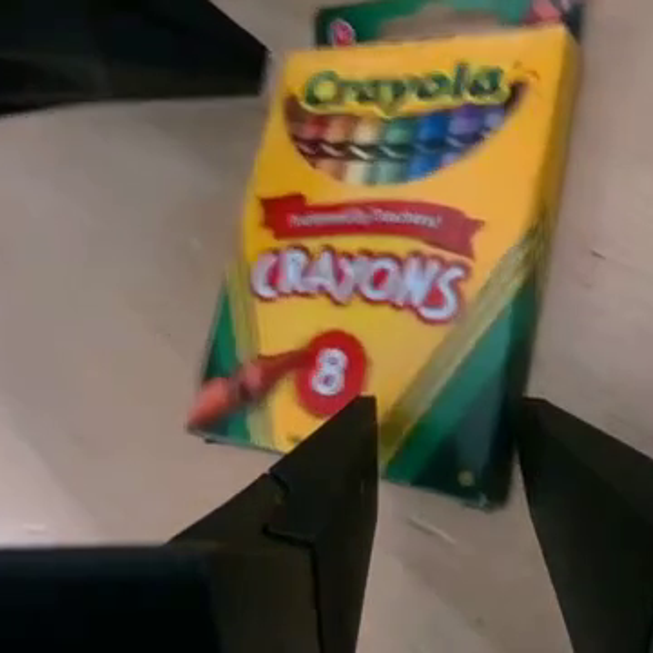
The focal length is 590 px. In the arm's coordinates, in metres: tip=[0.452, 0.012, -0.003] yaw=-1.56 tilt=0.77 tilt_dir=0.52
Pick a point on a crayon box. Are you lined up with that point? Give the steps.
Crayon box: at (380, 298)
Spot straight below the gripper: (457, 424)
Gap right in the image ≈ -0.016 m
Gap up in the image ≈ 0.026 m
Image right, in the arm's axes = (cos(yaw), sin(yaw)) = (cos(-1.56), sin(-1.56)) = (0.011, -1.000)
Image up, in the arm's axes = (-sin(yaw), cos(yaw)) = (1.000, 0.011)
Move = gap right × image right + gap up × image up = -0.016 × (0.011, -1.000) + 0.026 × (1.000, 0.011) = (0.026, 0.016) m
Target = tip + move = (0.452, 0.012) + (0.026, 0.016) = (0.478, 0.028) m
Length of the move = √(0.026² + 0.016²) = 0.031 m
Lined up (within 0.02 m)? 0.031 ≥ 0.02, so no
